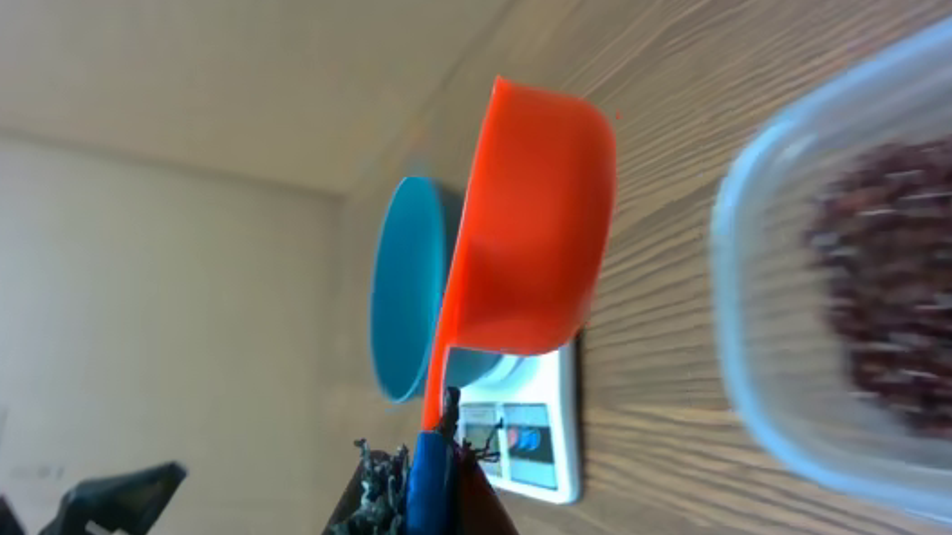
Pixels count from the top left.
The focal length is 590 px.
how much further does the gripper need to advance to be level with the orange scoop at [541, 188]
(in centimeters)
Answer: Close to 4.1 centimeters.
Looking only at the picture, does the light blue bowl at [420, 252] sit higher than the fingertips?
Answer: Yes.
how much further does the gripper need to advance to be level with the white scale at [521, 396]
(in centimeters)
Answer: Close to 26.4 centimeters.
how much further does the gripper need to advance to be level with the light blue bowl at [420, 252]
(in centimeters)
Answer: Close to 39.2 centimeters.
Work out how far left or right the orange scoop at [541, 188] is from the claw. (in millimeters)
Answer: Something like 20 millimeters to the right.
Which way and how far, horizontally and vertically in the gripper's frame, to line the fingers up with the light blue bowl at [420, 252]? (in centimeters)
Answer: The gripper should go 1.8 centimeters to the left and 12.5 centimeters down.
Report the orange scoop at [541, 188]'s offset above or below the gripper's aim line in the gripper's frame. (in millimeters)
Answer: In the gripper's own frame, the vertical correction needed to align with the orange scoop at [541, 188] is 37 millimeters up.
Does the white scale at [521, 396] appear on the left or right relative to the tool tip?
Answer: Right, no doubt.
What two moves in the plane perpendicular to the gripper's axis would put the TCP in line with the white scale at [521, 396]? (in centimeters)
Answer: To center the white scale at [521, 396] on the tool axis, the gripper moves 5.6 centimeters to the right and 18.0 centimeters down.
